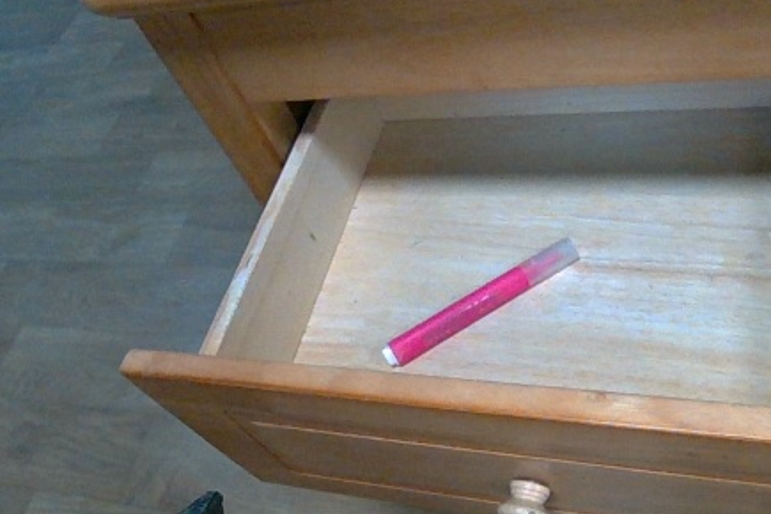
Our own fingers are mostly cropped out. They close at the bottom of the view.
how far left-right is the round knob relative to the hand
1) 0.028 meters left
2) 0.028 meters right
2

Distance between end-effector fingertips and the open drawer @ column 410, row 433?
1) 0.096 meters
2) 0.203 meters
2

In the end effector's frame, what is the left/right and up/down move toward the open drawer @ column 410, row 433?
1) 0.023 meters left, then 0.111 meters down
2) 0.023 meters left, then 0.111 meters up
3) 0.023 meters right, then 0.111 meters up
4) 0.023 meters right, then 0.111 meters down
1

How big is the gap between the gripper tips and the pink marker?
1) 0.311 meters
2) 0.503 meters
1

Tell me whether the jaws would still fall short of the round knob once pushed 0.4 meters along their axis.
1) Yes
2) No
2

